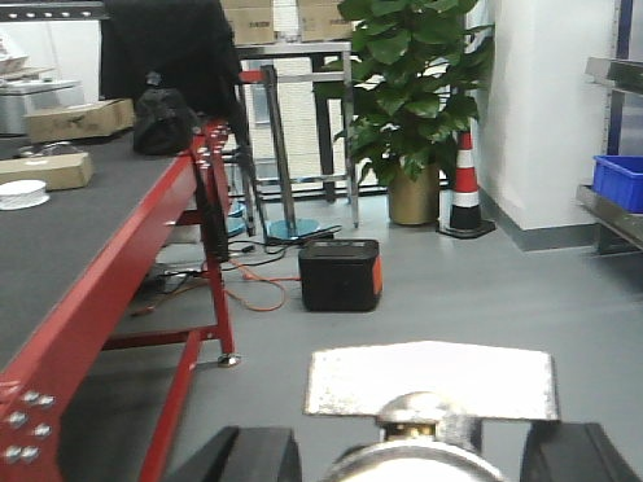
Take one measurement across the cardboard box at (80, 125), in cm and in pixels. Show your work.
Physical size ≈ 10.2 cm
Endpoints: (78, 105), (82, 137)
Apparent size = √((82 - 78)² + (137 - 105)²) = 32 px
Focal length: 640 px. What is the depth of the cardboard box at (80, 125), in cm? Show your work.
Depth = focal length × physical size / apparent size = 640 × 10.2 / 32 = 204.0 cm
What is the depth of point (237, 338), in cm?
240.6
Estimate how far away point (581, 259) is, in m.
2.964
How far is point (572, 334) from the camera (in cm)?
234.0
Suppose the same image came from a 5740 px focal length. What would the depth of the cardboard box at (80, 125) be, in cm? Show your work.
Depth = focal length × physical size / apparent size = 5740 × 10.2 / 32 = 1829.6 cm
